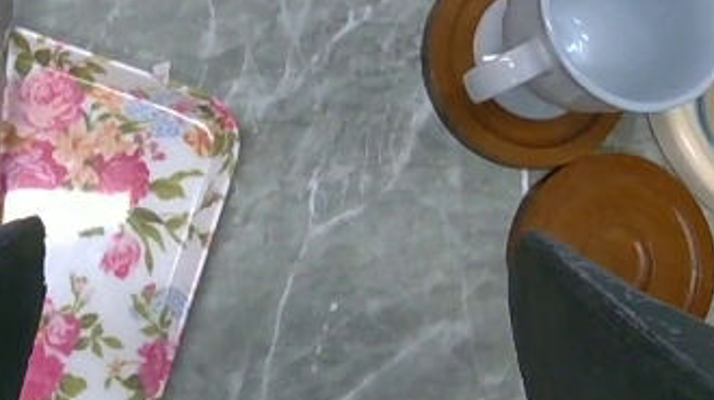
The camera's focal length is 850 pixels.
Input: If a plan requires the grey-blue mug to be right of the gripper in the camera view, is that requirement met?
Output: yes
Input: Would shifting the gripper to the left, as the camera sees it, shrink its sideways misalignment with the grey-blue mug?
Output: no
